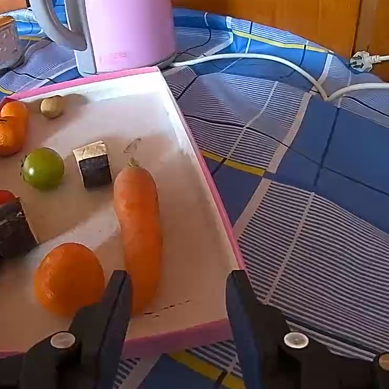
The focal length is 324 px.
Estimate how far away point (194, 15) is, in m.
0.482
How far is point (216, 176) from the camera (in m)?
0.259
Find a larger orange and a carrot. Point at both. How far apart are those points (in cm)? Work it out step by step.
Larger orange: pixel (68, 284), depth ≈ 15.2 cm
Carrot: pixel (139, 225), depth ≈ 18.8 cm
Gap in the image plane ≈ 4.2 cm
Depth gap = 18.8 - 15.2 = 3.6 cm
Total distance = √(gap in the image plane² + depth gap²) = √(4.2² + 3.6²) = 5.5 cm
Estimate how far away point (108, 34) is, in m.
0.351
